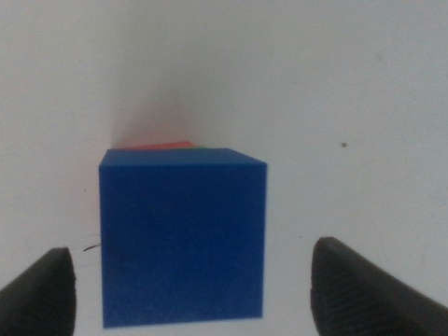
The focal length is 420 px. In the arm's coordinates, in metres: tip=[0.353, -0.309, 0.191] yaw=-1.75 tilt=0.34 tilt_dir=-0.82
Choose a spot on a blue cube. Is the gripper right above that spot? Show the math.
Blue cube: pixel (183, 195)
Where the gripper would land: (170, 237)
Gap right in the picture ≈ 0.005 m
Gap up in the picture ≈ 0.016 m
Picture right, in the arm's axes = (cos(yaw), sin(yaw)) = (cos(-1.75), sin(-1.75)) = (-0.178, -0.984)
Picture up, in the arm's axes = (-sin(yaw), cos(yaw)) = (0.984, -0.178)
Move = gap right × picture right + gap up × picture up = 0.005 × (-0.178, -0.984) + 0.016 × (0.984, -0.178) = (0.015, -0.008) m
Goal = tip + move = (0.353, -0.309) + (0.015, -0.008) = (0.368, -0.317) m
Length of the move = √(0.015² + (-0.008)²) = 0.017 m
Lined up (within 0.02 m)? 0.017 < 0.02, so yes
